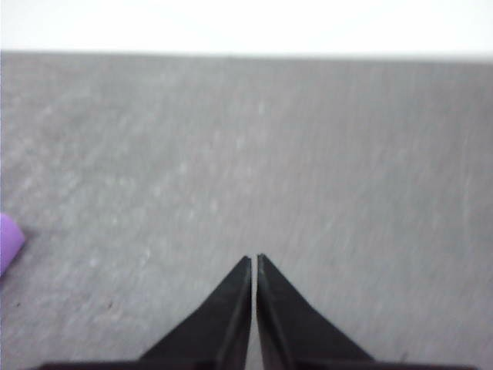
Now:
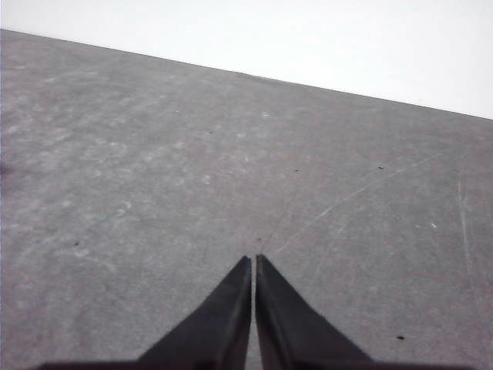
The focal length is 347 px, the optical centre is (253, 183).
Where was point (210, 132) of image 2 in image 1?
[210, 145]
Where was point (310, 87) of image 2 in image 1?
[305, 56]
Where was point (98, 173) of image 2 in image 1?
[115, 220]
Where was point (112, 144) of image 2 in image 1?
[121, 181]
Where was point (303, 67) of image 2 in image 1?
[294, 36]
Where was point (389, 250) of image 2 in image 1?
[394, 257]
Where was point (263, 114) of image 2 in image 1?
[260, 107]
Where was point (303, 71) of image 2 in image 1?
[295, 40]
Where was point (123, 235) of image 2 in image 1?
[149, 287]
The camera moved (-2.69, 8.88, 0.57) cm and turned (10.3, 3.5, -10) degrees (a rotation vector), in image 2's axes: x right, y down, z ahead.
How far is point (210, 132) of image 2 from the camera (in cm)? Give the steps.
Match in image 1: (210, 145)
Lens distortion: small
Corrected for the turn = (210, 145) rotated by (-10.3, -3.5, 10) degrees = (190, 198)
Parallax in y = 198 - 132 = 66 px
Pixels from centre = 198 - 183 = 15 px
Depth = (focal length × move down - pixels from centre × move ahead) / parallax = (347 × 8.88 - 15 × 0.57) / 66 = (3081.36 - 8.55) / 66 = 3072.81 / 66 = 46.6 cm
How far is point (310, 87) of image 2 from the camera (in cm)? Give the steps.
Match in image 1: (305, 56)
Lens distortion: small
Corrected for the turn = (305, 56) rotated by (-10.3, -3.5, 10) degrees = (297, 132)
Parallax in y = 132 - 87 = 45 px
Pixels from centre = 132 - 183 = -51 px
Depth = (focal length × move down - pixels from centre × move ahead) / parallax = (347 × 8.88 - (-51) × 0.57) / 45 = (3081.36 - (-29.07)) / 45 = 3110.43 / 45 = 69.1 cm
